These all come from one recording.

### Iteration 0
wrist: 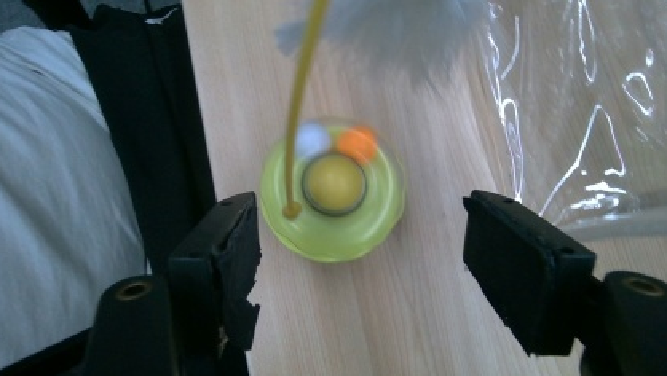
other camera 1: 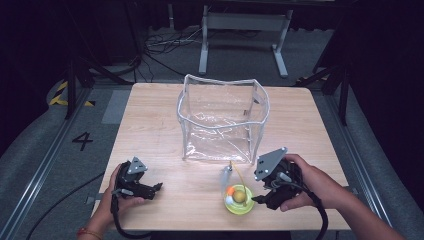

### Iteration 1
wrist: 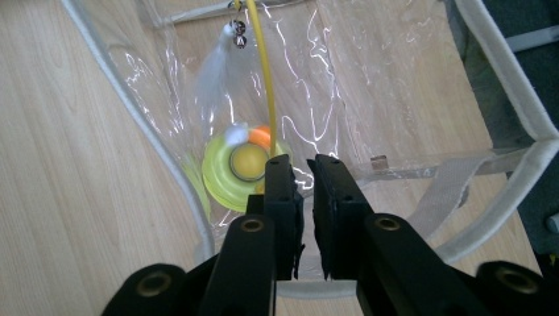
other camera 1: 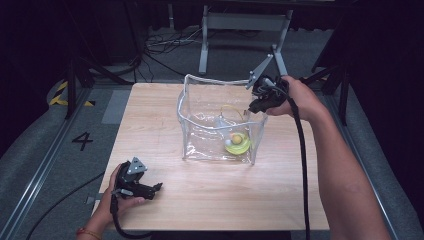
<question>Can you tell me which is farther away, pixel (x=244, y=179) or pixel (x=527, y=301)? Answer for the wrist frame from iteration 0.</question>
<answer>Pixel (x=244, y=179).</answer>
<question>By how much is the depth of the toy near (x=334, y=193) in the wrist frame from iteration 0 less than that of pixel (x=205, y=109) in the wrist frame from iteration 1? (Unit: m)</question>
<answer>0.101 m.</answer>
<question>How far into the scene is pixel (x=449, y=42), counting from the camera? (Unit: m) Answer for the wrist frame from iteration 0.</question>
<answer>0.278 m.</answer>
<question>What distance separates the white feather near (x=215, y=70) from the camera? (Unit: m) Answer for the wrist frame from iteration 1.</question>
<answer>0.319 m.</answer>
